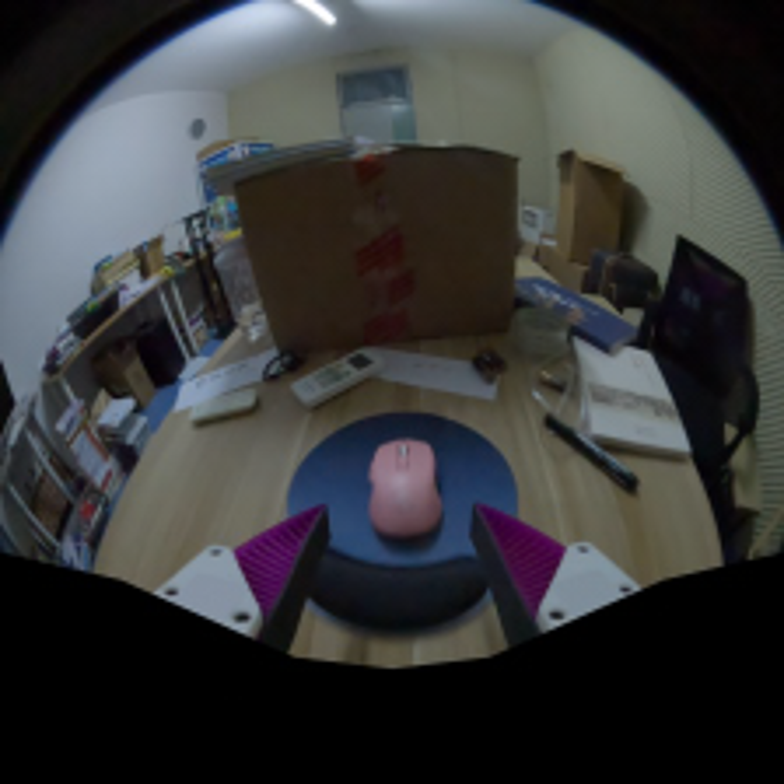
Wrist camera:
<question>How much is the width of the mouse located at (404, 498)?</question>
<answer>5.6 centimetres</answer>
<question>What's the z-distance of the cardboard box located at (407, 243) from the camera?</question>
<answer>40.8 centimetres</answer>
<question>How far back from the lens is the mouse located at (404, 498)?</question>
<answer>24.8 centimetres</answer>
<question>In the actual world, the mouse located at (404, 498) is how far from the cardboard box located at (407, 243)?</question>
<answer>34.5 centimetres</answer>
